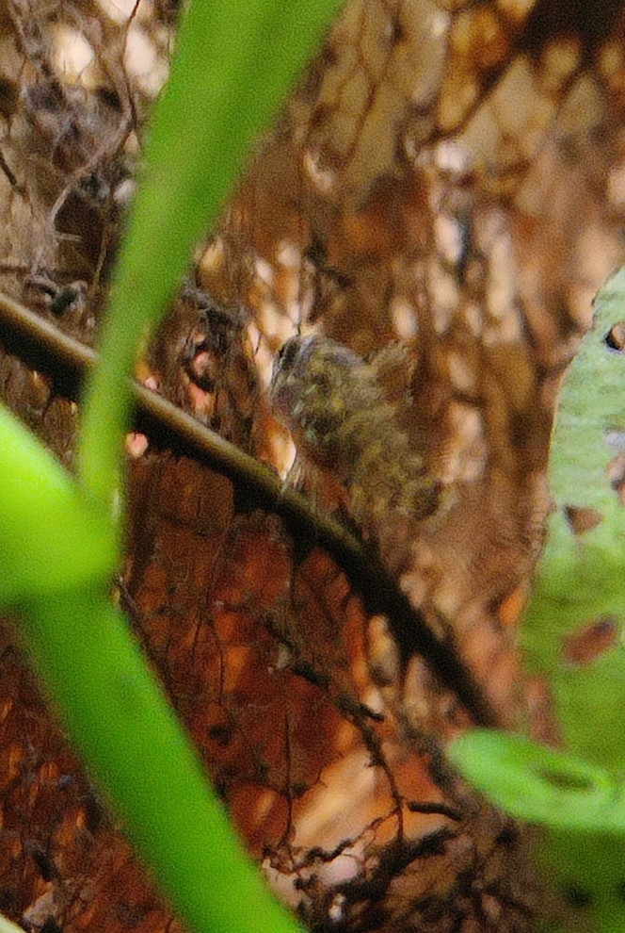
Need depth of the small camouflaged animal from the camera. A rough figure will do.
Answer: About 10 cm.
